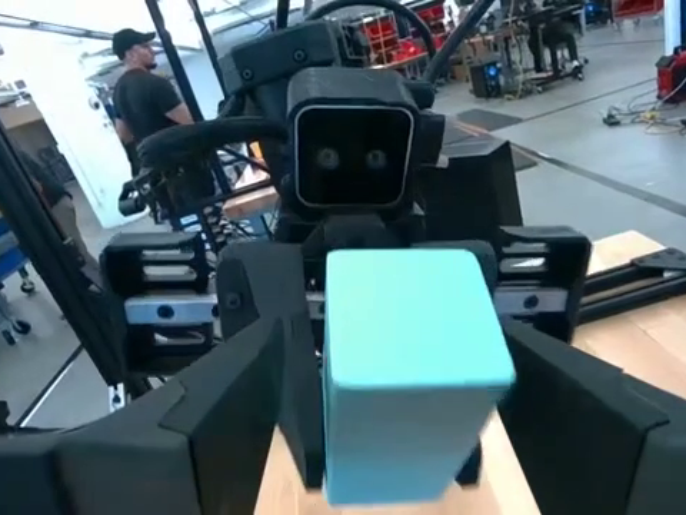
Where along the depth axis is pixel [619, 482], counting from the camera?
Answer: 0.06 m, roughly.
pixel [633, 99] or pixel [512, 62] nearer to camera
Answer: Pixel [633, 99] is nearer the lens.
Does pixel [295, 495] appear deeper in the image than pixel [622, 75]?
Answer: no
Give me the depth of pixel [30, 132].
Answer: Maybe 4.66 m.
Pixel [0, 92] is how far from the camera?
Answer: Roughly 4.49 m from the viewpoint.
